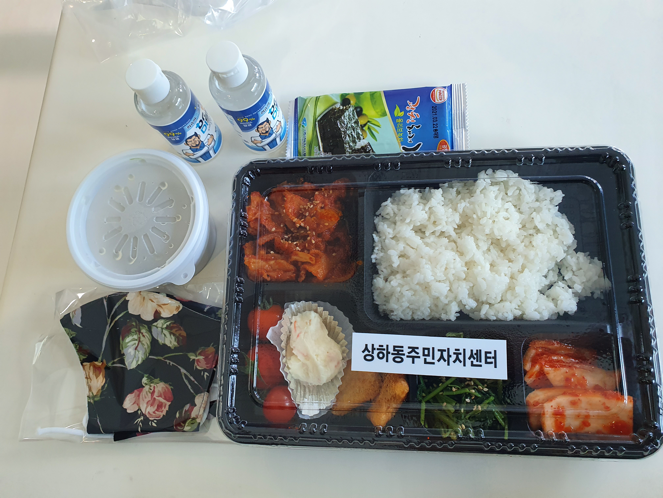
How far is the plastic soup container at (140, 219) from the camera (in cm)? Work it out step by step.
Opposite edges: (66, 224), (214, 224)
Real span ≈ 11.5 cm
Apparent span = 214 - 66 = 148 px
Focal length ≈ 500 px
Depth = focal length × real span / apparent span = 500 × 11.5 / 148 = 38.9 cm
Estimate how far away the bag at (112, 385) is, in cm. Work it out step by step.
Opposite edges: (33, 363), (217, 363)
Real span ≈ 14.3 cm
Apparent span = 217 - 33 = 184 px
Depth = focal length × real span / apparent span = 500 × 14.3 / 184 = 38.9 cm
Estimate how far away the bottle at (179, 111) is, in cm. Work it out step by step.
Opposite edges: (135, 61), (209, 160)
Real span ≈ 9.3 cm
Apparent span = √((209 - 135)² + (160 - 61)²) = 124 px
Depth = focal length × real span / apparent span = 500 × 9.3 / 124 = 37.5 cm
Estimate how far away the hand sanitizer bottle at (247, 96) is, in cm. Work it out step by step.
Opposite edges: (216, 43), (270, 150)
Real span ≈ 9.0 cm
Apparent span = √((270 - 216)² + (150 - 43)²) = 120 px
Depth = focal length × real span / apparent span = 500 × 9.0 / 120 = 37.5 cm
